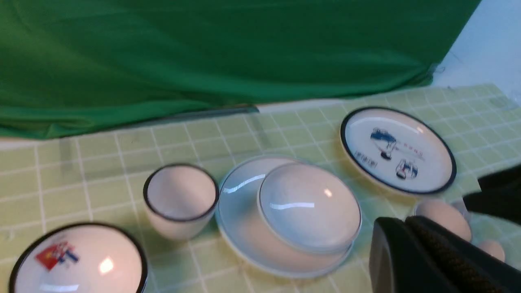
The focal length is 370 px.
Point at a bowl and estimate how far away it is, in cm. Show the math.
Pixel: (180, 188)
Opposite edges: (176, 163), (188, 238)
Size in pixels = √((188 − 176)² + (238 − 163)²) = 76 px
Actual size ≈ 8.1 cm
Depth = focal length × actual size ÷ size in pixels = 370 × 8.1 ÷ 76 = 39.4 cm
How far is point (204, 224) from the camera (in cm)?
38.1
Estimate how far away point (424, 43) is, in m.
0.66
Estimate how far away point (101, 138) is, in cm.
49.6
